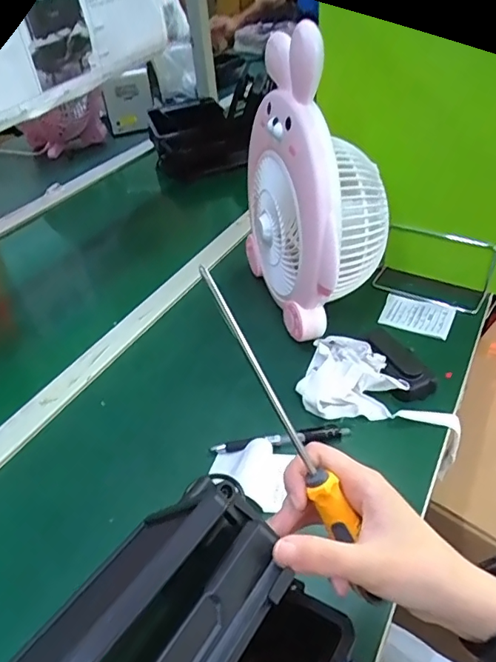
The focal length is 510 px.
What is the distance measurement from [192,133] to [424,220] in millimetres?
619

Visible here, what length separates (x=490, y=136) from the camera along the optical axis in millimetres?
448

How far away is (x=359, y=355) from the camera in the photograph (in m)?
0.579

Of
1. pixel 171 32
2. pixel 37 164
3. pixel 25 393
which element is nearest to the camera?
pixel 37 164

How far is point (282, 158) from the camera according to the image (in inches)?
23.09

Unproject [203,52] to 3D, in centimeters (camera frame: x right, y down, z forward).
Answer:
(-12.0, -74.9, 136.8)

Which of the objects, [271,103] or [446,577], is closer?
[446,577]

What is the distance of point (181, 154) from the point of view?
3.673 feet

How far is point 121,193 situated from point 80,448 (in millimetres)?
1134

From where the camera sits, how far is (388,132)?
2.269ft

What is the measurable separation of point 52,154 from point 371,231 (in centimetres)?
94.3

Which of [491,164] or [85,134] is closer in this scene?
[491,164]

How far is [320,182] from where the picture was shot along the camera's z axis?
514 mm

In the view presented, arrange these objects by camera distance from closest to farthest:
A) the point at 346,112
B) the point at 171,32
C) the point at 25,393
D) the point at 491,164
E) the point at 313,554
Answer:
the point at 313,554
the point at 491,164
the point at 346,112
the point at 25,393
the point at 171,32

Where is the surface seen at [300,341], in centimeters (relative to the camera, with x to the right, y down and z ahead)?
(6.6, 1.3, 63.6)

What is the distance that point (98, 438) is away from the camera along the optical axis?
565 mm

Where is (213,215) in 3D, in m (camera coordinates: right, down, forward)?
(-0.093, -0.314, 1.378)

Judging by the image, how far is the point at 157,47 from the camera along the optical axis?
63.1 centimetres

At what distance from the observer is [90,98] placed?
4.111 ft

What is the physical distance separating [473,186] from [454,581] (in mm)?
455

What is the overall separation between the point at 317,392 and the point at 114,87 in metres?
1.059

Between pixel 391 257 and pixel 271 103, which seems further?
pixel 391 257

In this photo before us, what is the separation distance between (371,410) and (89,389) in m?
0.329
